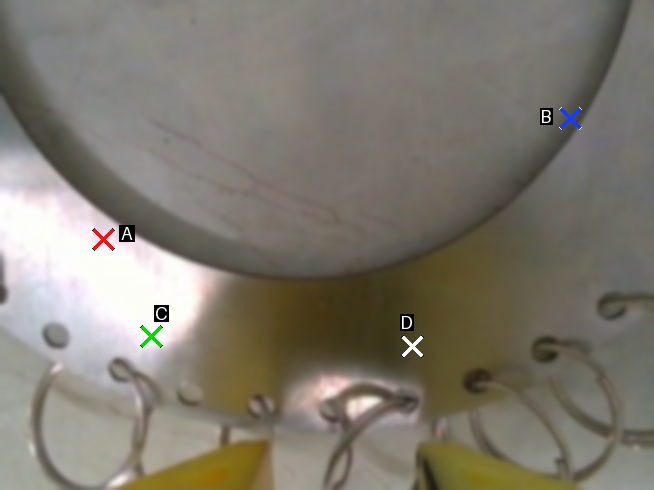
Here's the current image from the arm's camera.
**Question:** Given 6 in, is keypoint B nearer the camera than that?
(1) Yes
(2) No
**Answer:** (1)

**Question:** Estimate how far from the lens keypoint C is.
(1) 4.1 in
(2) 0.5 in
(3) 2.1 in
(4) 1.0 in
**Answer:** (1)

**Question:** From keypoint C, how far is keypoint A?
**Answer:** 0.7 in

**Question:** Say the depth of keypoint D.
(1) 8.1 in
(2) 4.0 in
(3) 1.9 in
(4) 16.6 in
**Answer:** (2)

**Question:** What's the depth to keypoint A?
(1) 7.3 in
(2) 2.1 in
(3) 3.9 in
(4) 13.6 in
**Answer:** (3)

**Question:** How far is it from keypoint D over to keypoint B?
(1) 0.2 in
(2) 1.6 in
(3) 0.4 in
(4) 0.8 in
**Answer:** (2)

